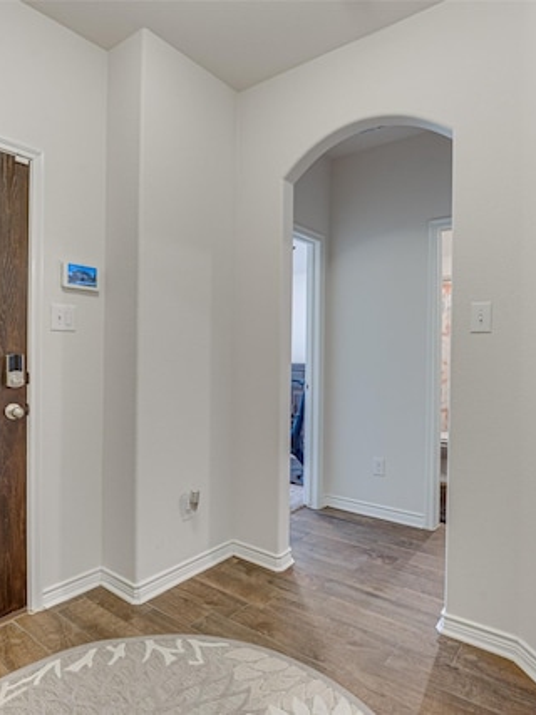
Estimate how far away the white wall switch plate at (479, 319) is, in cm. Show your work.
Edge pixels: (481, 301), (481, 333)
Real size ≈ 12.2 cm
Size in pixels = 333 - 301 = 32 px
Focal length ≈ 460 px
Depth = focal length × real size / size in pixels = 460 × 12.2 / 32 = 175.4 cm
